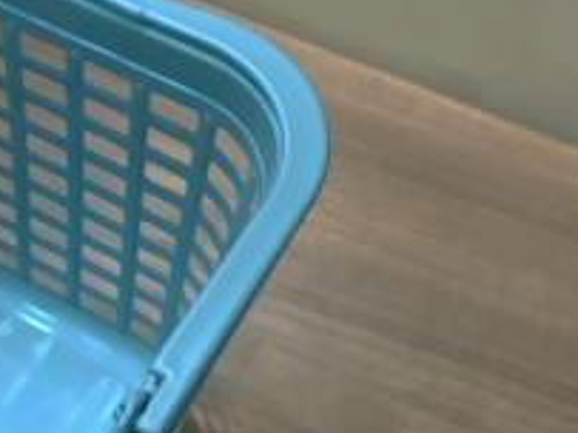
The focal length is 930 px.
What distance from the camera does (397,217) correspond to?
2.293 feet

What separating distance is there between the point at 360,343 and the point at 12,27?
322 millimetres

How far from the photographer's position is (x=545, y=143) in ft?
2.51

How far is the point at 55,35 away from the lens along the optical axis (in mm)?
417

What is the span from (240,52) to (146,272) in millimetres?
174

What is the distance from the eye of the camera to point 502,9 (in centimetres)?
71.5

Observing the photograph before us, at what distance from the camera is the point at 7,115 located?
47.3cm

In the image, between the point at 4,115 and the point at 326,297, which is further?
the point at 326,297

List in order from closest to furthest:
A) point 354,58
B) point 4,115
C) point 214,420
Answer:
point 4,115, point 214,420, point 354,58

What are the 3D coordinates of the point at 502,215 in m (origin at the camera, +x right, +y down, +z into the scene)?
(0.165, -0.002, 0.713)

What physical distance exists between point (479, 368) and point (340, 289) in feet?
0.36

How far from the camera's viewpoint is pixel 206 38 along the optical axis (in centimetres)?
38.2

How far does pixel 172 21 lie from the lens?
386 millimetres

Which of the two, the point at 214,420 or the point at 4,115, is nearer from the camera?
the point at 4,115

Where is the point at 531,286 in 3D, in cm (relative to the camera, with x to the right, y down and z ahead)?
(17.7, 5.0, 67.6)

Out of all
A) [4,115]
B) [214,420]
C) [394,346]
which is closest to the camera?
[4,115]

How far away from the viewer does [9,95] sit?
1.513 feet

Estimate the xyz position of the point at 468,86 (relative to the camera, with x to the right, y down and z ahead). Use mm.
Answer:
(154, -112, 785)

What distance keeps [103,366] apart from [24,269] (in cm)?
7.7

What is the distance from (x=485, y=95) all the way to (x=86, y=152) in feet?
1.39

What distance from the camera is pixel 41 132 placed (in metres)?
0.47

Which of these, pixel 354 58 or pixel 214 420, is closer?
pixel 214 420
